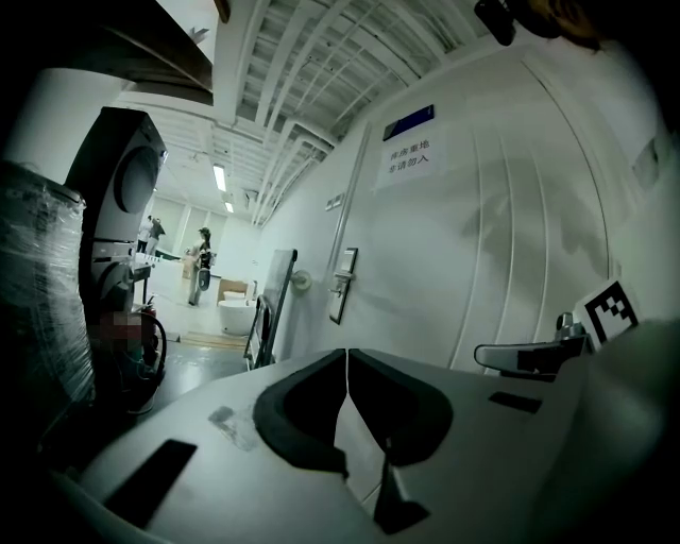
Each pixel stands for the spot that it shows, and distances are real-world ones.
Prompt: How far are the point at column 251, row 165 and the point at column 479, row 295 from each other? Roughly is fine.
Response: Roughly 341 centimetres.

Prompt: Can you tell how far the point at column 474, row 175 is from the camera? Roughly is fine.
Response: Looks like 33 centimetres.

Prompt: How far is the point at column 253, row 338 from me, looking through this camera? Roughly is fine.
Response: It's roughly 120 centimetres from the lens.

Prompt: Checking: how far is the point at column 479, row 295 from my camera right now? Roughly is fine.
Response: The camera is 29 centimetres from the point at column 479, row 295.

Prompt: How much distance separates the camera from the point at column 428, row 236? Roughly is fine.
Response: It's about 42 centimetres away.

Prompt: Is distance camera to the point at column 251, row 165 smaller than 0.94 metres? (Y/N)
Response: N

